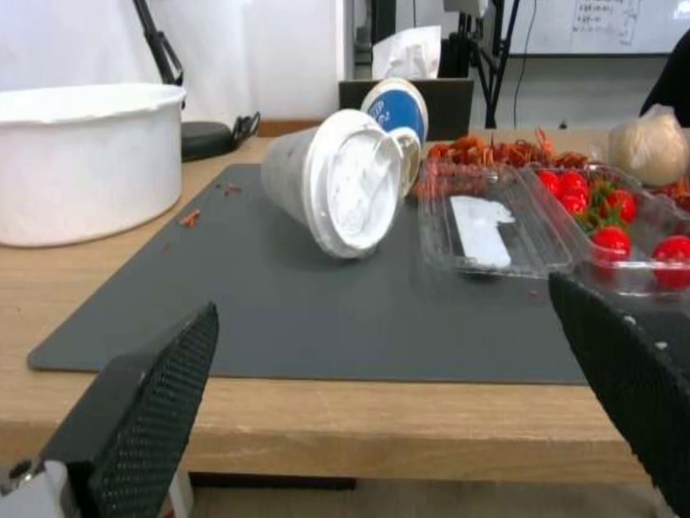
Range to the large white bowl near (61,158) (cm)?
34.3
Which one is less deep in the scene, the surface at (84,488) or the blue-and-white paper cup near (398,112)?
surface at (84,488)
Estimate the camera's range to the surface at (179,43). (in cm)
77.6
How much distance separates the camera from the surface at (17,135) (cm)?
32.5
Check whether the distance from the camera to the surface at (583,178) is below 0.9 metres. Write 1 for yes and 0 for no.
1
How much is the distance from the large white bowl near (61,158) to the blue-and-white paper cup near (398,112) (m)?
0.344
